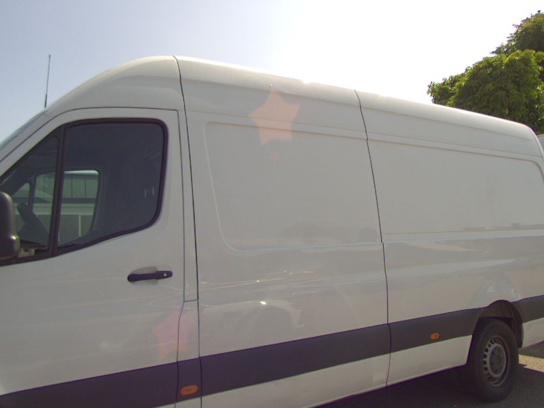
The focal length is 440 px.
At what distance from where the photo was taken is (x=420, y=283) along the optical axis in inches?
138

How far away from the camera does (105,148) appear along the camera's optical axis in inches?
94.6

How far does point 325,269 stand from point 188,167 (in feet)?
3.77

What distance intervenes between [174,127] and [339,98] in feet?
4.71

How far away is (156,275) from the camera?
2318 millimetres

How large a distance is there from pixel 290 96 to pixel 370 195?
940mm

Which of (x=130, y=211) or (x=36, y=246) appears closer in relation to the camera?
(x=36, y=246)

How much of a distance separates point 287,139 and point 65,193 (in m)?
1.46

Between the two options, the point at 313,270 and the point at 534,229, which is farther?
the point at 534,229

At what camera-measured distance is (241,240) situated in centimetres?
266

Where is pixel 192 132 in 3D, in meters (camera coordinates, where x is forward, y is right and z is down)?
(2.60, -0.48, -0.41)

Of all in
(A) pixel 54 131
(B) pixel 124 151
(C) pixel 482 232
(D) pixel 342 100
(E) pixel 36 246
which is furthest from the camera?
(C) pixel 482 232

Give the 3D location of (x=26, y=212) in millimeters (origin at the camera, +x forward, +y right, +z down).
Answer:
(2090, -1217, 41)

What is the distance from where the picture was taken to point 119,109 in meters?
2.39

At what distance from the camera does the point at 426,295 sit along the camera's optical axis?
138 inches

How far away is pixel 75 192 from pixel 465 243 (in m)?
3.26

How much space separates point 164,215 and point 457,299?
2.61 m

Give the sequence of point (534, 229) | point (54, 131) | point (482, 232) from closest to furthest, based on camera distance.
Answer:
point (54, 131)
point (482, 232)
point (534, 229)

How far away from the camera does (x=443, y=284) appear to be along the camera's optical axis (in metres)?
3.66

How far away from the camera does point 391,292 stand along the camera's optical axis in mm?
3316

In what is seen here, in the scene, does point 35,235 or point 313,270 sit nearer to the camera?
point 35,235

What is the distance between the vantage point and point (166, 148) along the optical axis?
2496 mm

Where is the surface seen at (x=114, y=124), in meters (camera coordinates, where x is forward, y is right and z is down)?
(2.34, -0.86, -0.42)
